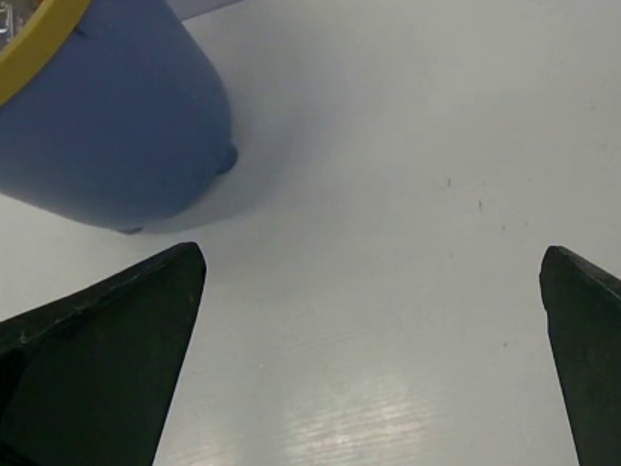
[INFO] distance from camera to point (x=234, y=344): 552 mm
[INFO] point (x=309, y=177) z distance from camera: 577 mm
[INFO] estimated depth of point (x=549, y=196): 491 mm
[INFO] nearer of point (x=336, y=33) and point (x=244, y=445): point (x=244, y=445)
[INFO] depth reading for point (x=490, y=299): 484 mm
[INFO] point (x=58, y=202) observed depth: 506 mm
